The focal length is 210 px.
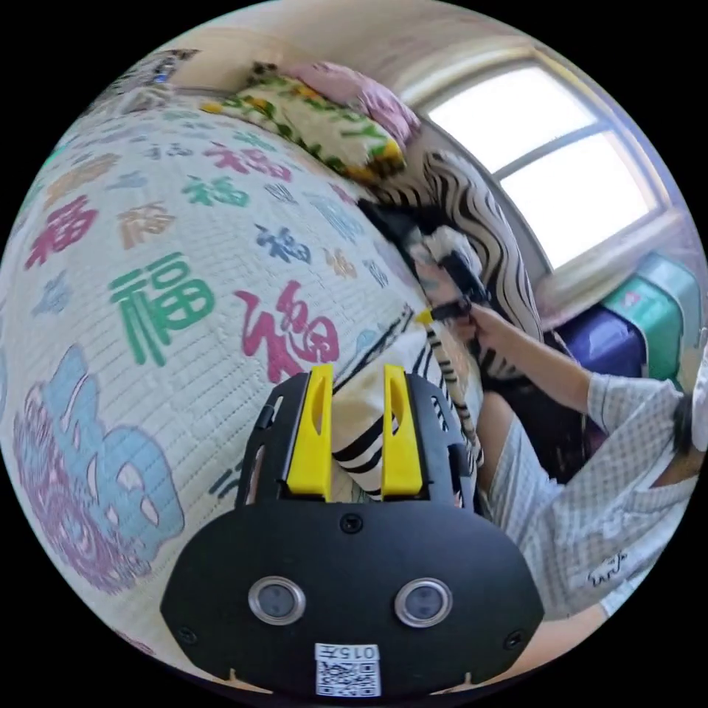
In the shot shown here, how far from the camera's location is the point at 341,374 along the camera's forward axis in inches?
8.45

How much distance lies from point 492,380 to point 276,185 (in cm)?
76.0

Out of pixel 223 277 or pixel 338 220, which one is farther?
pixel 338 220

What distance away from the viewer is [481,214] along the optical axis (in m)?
0.500

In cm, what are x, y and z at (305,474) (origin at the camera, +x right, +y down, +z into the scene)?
(-1.8, 3.9, 6.3)

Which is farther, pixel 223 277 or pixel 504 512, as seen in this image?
pixel 504 512

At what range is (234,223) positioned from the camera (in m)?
0.187

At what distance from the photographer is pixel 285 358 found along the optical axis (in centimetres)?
17.8

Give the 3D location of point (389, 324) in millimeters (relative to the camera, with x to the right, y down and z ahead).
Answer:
(48, -57, 321)

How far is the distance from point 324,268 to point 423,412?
0.800 feet

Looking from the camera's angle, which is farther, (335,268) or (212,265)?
(335,268)

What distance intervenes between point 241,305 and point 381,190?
85.7cm

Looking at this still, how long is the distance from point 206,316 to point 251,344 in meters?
0.046

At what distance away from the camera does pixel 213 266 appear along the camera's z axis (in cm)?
15.7

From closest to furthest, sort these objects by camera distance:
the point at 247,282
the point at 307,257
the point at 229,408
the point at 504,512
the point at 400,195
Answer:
the point at 229,408 → the point at 247,282 → the point at 307,257 → the point at 504,512 → the point at 400,195

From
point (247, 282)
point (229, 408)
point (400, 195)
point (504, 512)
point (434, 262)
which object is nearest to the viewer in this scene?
point (229, 408)

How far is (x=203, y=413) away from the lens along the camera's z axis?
0.119m

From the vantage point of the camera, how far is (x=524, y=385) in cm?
56.8

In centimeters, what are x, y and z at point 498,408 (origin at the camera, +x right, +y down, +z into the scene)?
(38.4, 13.3, 48.5)

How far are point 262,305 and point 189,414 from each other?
4.55 inches

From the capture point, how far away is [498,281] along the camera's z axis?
506 mm

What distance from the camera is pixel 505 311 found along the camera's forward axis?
512 mm

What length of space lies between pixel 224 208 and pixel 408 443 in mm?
311
